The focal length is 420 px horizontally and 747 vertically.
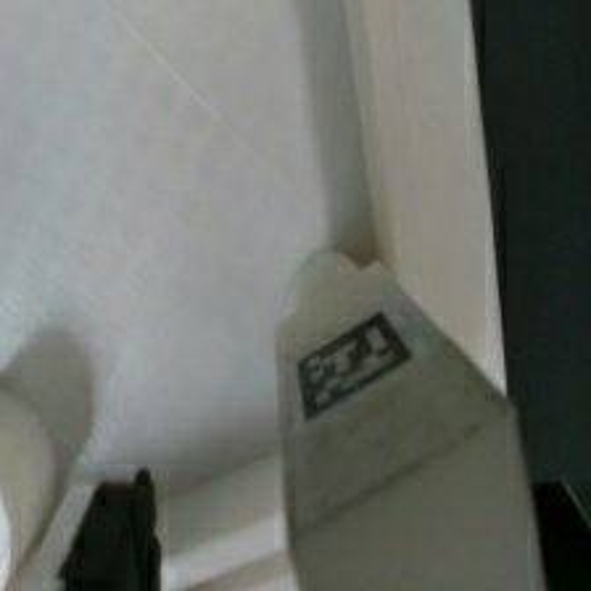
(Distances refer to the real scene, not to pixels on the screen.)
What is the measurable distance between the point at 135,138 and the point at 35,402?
0.062 metres

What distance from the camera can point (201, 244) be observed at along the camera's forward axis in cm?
13.8

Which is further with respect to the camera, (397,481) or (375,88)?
(375,88)

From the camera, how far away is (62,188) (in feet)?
0.438

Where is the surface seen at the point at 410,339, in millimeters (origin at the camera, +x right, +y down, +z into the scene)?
(18, 4, 69)

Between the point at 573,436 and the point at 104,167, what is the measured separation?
17.3 centimetres

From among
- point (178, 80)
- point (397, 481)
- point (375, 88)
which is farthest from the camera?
point (178, 80)

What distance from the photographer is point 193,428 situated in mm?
145

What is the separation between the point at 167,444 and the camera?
0.477 feet

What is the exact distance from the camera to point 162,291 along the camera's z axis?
0.456 feet

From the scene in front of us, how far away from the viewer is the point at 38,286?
0.449ft

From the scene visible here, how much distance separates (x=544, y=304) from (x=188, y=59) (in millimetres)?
130

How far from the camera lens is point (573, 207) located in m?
0.144

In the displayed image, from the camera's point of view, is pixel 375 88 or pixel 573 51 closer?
pixel 375 88

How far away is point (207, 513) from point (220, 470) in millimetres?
11

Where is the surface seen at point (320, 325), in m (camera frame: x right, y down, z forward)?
(0.005, 0.005, 0.100)

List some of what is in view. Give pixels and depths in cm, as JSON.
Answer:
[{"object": "tray floor", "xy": [159, 212], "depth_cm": 13.6}]

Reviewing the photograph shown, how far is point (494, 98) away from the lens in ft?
0.451
